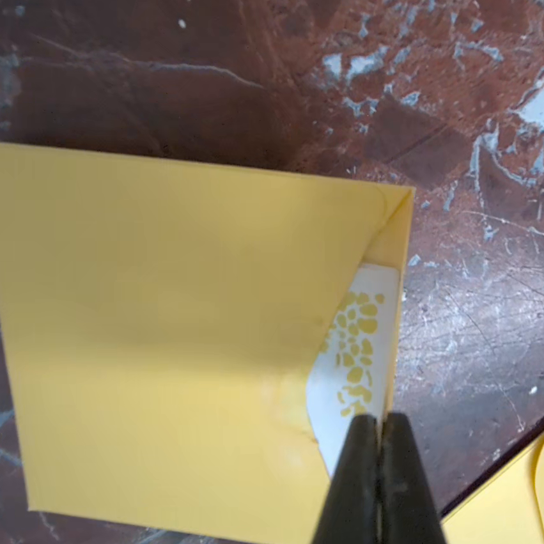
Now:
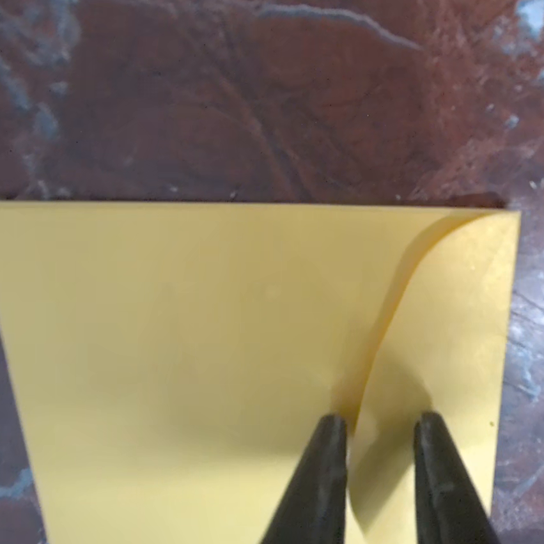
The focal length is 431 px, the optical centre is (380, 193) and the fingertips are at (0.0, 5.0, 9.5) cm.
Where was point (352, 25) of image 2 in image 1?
[218, 75]
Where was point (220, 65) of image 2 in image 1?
[126, 104]
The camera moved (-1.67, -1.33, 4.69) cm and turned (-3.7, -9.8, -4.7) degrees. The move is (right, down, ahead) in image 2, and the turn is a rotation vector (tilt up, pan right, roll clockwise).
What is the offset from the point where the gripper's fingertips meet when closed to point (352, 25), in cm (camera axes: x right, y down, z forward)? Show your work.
In image 1: (218, 75)
Lens distortion: small
Without the rotation = (218, 75) rotated by (3.7, 9.8, 4.7) degrees = (306, 41)
Disparity in x = 306 - 352 = -46 px
Pixels from centre = 306 - 380 = -74 px
Depth = (focal length · move right - pixels from centre · move ahead) / disparity = (431 · (-1.67) - (-74) · 4.69) / (-46) = (-719.77 - (-347.06)) / (-46) = -372.71 / (-46) = 8.1 cm
Right of the camera ≈ -0.5 cm
Down from the camera ≈ -3.0 cm
From the fingertips = (right, down, depth) - fingertips = (-0.5, -3.0, 8.1) - (0.0, 5.0, 9.5) = (-0.5, -8.0, -1.4) cm
Would the fingertips close on that exact spot? no
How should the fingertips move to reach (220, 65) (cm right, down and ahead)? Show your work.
In image 1: (126, 104)
Lens distortion: small
Without the rotation = (126, 104) rotated by (3.7, 9.8, 4.7) degrees = (222, 66)
Disparity in x = 222 - 220 = 2 px, too small to triangulate
Depth ≈ 8.1 cm
Right of the camera = (x - centre x) · depth / focal length = (220 - 380) · 8.1 / 431 = -3.0 cm
Down from the camera = (y - centre y) · depth / focal length = (65 - 193) · 8.1 / 431 = -2.4 cm
From the fingertips = (right, down, depth) - fingertips = (-3.0, -2.4, 8.1) - (0.0, 5.0, 9.5) = (-3.0, -7.4, -1.4) cm
Would the fingertips close on that exact spot? no
